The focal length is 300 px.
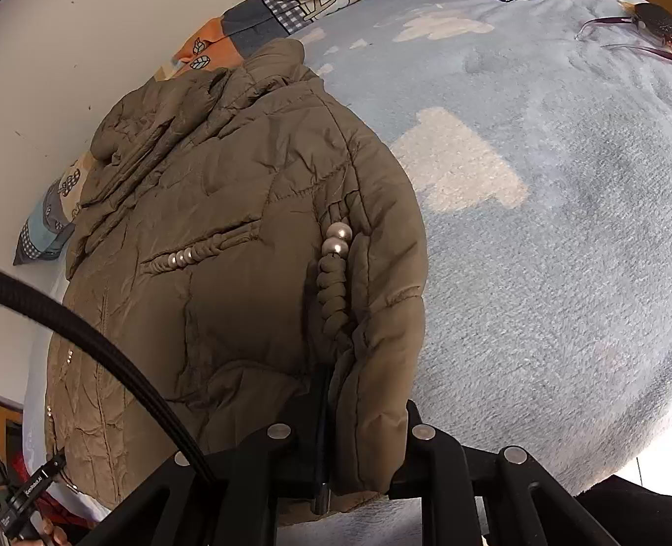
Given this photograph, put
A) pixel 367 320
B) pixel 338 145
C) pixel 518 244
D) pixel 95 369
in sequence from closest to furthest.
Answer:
pixel 367 320
pixel 518 244
pixel 338 145
pixel 95 369

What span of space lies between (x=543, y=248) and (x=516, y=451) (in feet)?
0.330

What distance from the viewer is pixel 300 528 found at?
4.96 inches

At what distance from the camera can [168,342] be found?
0.153 meters

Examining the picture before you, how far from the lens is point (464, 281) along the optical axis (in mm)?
134

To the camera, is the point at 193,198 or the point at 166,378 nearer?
the point at 166,378

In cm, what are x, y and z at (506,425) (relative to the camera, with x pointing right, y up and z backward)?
(7.3, -6.3, -10.2)

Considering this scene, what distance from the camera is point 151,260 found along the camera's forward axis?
0.206 meters

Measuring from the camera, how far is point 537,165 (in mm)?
139

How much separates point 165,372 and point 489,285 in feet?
0.579

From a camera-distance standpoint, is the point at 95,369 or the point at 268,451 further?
the point at 95,369

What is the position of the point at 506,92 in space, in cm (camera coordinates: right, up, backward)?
(12.6, 14.0, -17.3)

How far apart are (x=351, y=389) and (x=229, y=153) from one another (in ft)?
0.643

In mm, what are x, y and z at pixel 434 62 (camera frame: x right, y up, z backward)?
(93, 208, -232)

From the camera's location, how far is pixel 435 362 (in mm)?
126

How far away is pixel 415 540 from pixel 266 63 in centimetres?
43.0

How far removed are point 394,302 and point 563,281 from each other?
90 mm

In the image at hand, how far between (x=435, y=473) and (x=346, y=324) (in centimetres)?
6.5

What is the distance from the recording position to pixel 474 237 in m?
0.140

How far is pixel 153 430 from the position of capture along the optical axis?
0.146 metres

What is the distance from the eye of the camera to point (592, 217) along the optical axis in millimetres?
114

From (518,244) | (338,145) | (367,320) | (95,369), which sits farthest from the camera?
(95,369)
